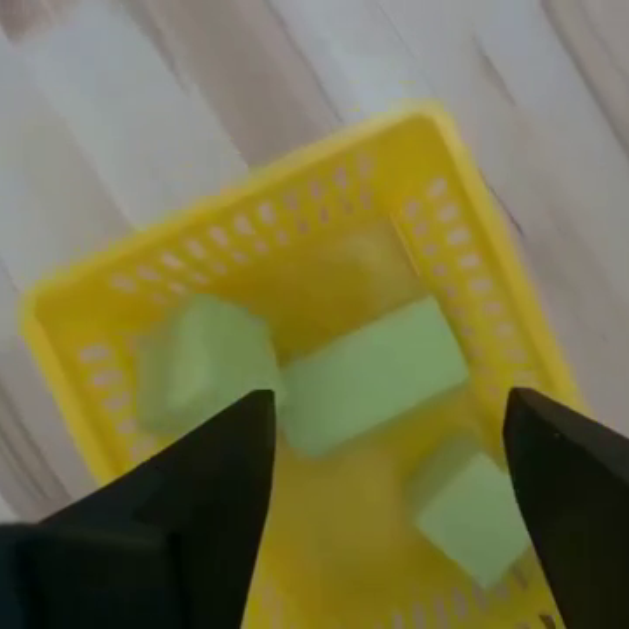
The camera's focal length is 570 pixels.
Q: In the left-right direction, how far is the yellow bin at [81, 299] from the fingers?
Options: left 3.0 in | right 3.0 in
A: left 3.0 in
